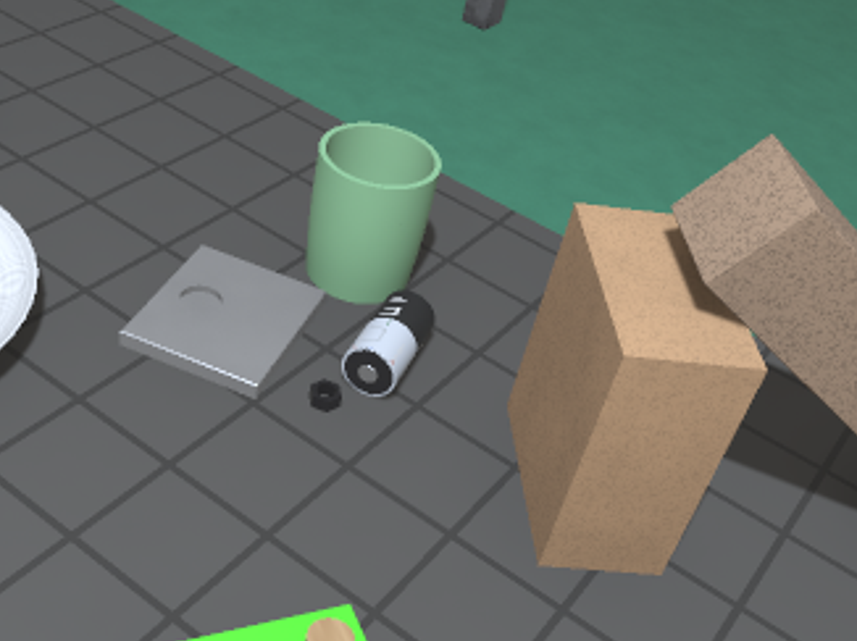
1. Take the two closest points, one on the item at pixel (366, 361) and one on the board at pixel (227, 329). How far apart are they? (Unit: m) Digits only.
0.028
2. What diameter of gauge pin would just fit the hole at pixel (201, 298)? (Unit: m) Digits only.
0.020
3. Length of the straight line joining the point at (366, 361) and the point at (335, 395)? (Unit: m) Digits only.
0.020
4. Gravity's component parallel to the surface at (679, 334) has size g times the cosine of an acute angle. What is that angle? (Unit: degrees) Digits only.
90
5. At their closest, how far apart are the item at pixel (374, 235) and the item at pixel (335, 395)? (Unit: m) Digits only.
0.066
